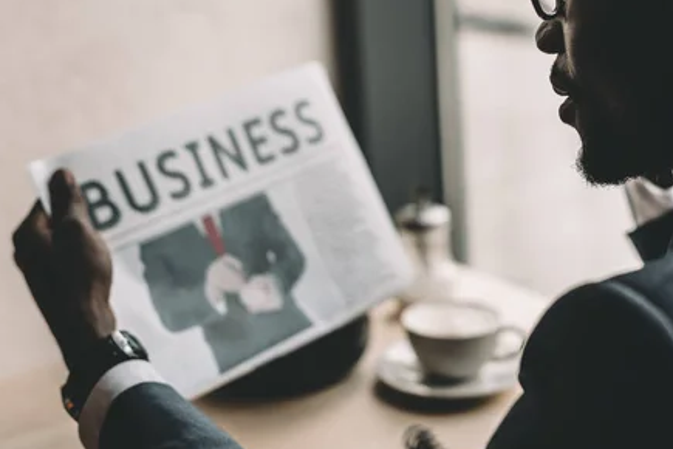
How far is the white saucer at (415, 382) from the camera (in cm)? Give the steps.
Opposite edges: (378, 364), (517, 383)
Physical span: about 14.0 cm
Span in the image = sqrt((517 - 378)^2 + (383 - 364)^2) = 140 px
Focal length: about 1140 px
Depth = focal length * physical span / span in the image = 1140 * 14.0 / 140 = 114.0 cm
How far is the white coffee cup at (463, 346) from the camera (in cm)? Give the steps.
Opposite edges: (401, 323), (527, 335)
Physical span: about 12.5 cm
Span in the image = sqrt((527 - 401)^2 + (335 - 323)^2) = 127 px
Depth = focal length * physical span / span in the image = 1140 * 12.5 / 127 = 112.2 cm
